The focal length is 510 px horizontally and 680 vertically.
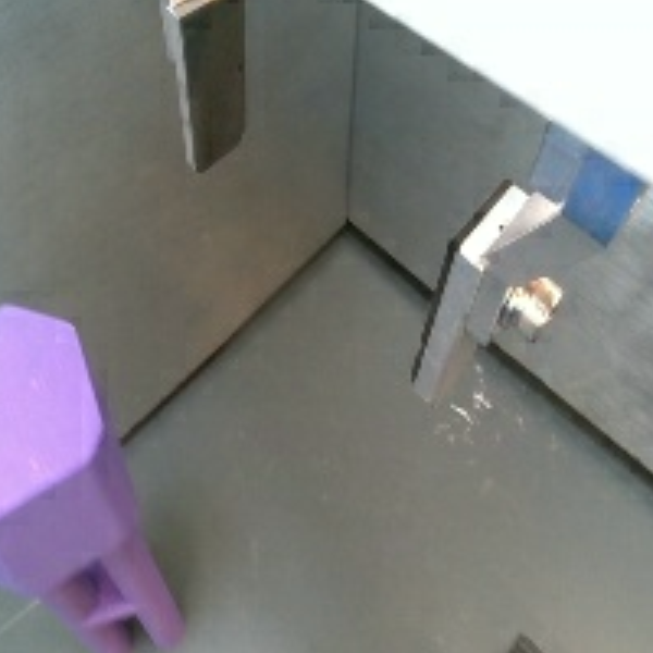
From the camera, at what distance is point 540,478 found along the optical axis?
0.301 m

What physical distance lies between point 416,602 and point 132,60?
0.273 meters

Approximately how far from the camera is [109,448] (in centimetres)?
14.2

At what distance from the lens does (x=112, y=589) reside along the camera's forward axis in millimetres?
203

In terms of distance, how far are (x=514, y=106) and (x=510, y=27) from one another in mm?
271

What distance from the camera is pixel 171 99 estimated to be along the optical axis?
11.98 inches

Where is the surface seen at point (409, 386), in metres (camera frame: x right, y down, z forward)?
(0.052, 0.029, 0.327)

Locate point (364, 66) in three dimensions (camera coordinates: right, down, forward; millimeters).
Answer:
(26, -141, 378)

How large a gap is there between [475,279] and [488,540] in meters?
0.203

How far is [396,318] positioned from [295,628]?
16.7 centimetres

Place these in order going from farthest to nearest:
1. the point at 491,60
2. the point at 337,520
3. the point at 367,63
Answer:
the point at 367,63, the point at 337,520, the point at 491,60

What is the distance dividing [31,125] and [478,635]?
0.303 meters

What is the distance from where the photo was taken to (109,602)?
20.1cm

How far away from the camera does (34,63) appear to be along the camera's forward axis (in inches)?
10.10

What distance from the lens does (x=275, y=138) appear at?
348 mm

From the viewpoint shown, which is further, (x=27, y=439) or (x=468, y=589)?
(x=468, y=589)

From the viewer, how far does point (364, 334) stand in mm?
346

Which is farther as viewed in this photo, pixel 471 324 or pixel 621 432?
pixel 621 432

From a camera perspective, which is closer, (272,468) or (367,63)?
(272,468)

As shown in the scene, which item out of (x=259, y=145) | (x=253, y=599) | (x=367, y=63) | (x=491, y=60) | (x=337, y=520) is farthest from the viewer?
(x=367, y=63)

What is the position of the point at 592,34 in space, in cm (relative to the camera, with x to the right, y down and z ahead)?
(3.3, -2.7, 6.8)

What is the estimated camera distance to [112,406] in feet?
0.942

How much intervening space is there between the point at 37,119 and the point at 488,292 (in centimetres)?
25.1
